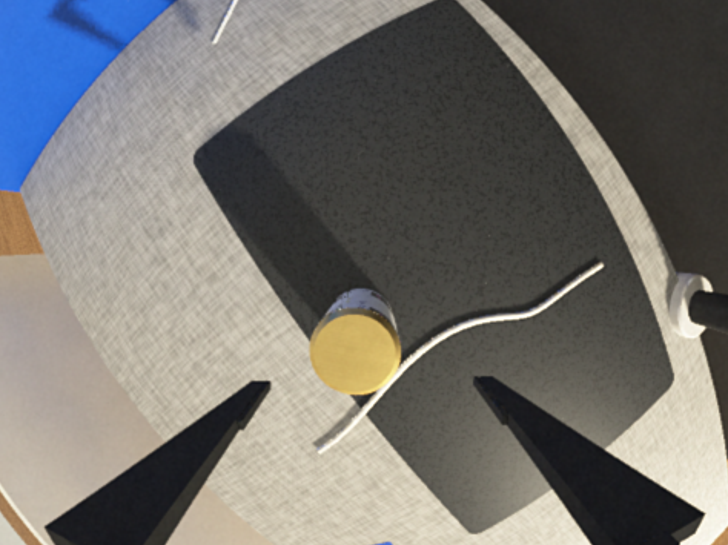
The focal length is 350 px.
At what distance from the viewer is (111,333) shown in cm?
37.9

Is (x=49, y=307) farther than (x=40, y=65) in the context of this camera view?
Yes

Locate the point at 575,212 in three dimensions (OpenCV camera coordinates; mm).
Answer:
(241, -68, 347)

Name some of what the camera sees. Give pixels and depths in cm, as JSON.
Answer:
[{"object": "can", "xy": [357, 344], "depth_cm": 24.2}]

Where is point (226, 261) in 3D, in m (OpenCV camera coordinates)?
(-0.151, -0.012, 0.365)

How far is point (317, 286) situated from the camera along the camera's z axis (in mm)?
363

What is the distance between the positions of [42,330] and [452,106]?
76.5 centimetres

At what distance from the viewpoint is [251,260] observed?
14.34 inches

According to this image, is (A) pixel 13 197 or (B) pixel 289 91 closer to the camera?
(B) pixel 289 91

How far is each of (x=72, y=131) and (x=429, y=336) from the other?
22.33 inches

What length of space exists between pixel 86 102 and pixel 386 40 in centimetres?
43.0

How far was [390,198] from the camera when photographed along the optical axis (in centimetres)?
35.4

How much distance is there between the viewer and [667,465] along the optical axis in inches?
14.45

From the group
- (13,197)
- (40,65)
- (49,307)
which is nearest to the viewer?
(40,65)

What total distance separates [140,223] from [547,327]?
1.626 ft

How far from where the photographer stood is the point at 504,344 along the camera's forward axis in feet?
1.184

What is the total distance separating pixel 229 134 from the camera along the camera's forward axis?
0.354m

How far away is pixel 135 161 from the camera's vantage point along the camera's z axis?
14.21 inches
